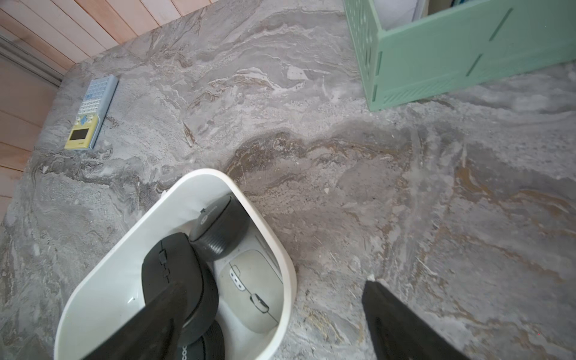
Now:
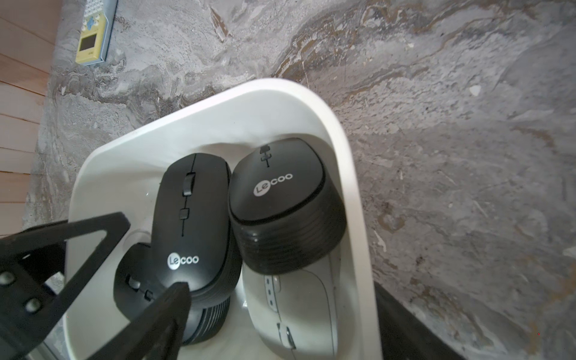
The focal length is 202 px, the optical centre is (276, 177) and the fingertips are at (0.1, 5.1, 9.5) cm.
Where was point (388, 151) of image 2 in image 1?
[289, 224]
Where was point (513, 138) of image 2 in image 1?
[343, 216]
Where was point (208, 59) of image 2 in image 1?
[180, 157]
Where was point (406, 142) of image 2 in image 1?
[297, 219]
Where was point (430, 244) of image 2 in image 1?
[312, 281]
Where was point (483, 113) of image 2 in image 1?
[330, 203]
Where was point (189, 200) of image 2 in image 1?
[166, 264]
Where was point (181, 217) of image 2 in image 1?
[164, 275]
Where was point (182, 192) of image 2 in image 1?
[160, 262]
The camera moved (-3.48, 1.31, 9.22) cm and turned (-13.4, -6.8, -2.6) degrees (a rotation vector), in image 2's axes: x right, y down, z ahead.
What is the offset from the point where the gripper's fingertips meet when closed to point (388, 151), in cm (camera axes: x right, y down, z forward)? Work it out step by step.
Match in image 1: (289, 224)
Lens distortion: small
Without the rotation = (289, 224) rotated by (13.4, 6.8, 2.6) degrees = (312, 177)
Parallax in x = 312 − 388 = -76 px
Pixels from centre = 312 − 276 = 36 px
Depth = (focal length × move right − pixels from centre × move ahead) / parallax = (202 × (-3.48) − 36 × 9.22) / (-76) = (-702.96 − 331.92) / (-76) = -1034.88 / (-76) = 13.6 cm
Right of the camera = (x − centre x) × depth / focal length = (388 − 276) × 13.6 / 202 = 7.5 cm
Down from the camera = (y − centre y) × depth / focal length = (151 − 177) × 13.6 / 202 = -1.8 cm
From the fingertips = (right, down, depth) − fingertips = (7.5, -1.8, 13.6) − (0.1, 5.1, 9.5) = (7.4, -6.9, 4.1) cm
Would closing now pinch that exact spot? no
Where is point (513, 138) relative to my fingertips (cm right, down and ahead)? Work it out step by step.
Match in image 1: (343, 216)
Lens distortion: small
Without the rotation = (343, 216) rotated by (13.4, 6.8, 2.6) degrees = (368, 173)
Parallax in x = 368 − 513 = -145 px
Pixels from centre = 368 − 276 = 92 px
Depth = (focal length × move right − pixels from centre × move ahead) / parallax = (202 × (-3.48) − 92 × 9.22) / (-145) = (-702.96 − 848.24) / (-145) = -1551.2 / (-145) = 10.7 cm
Right of the camera ≈ 12.6 cm
Down from the camera ≈ -1.9 cm
From the fingertips = (right, down, depth) − fingertips = (12.6, -1.9, 10.7) − (0.1, 5.1, 9.5) = (12.5, -7.0, 1.2) cm
Would closing now pinch that exact spot? no
